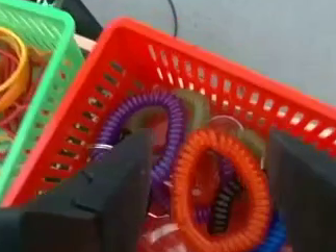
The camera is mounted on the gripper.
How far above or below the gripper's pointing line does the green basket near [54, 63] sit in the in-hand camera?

You need 9 millimetres up.

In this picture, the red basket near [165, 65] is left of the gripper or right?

Left!

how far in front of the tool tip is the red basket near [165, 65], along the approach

Around 73 millimetres forward.

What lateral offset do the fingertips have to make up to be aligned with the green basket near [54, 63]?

That's 72 millimetres left.

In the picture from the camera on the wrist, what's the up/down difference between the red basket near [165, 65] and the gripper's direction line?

It's 3 millimetres up.

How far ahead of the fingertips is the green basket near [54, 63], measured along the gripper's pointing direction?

Approximately 58 millimetres.

